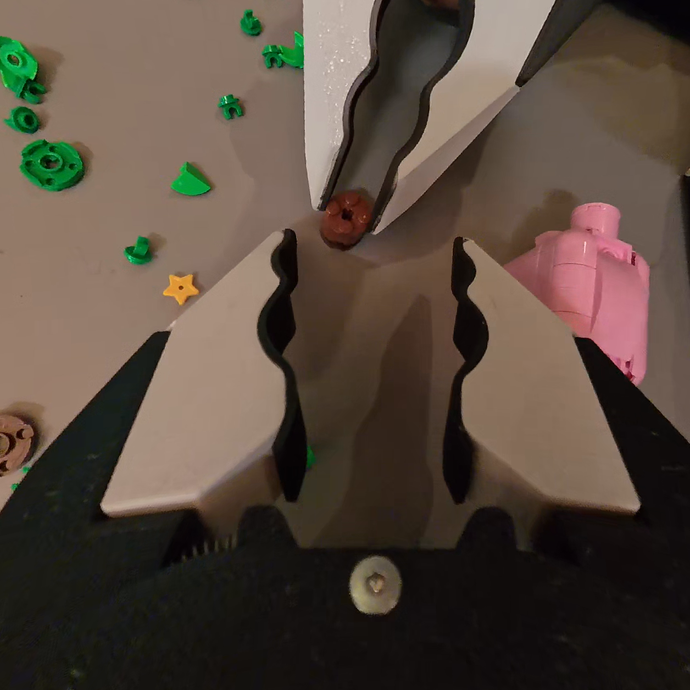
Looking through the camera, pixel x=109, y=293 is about 14.2cm away.
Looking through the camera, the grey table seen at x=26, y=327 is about 13.6cm away.
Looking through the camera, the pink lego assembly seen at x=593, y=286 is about 12.5cm away.
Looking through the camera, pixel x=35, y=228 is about 14.0cm away.
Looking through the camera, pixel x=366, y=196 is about 16.7cm away.
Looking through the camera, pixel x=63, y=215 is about 14.2cm away.
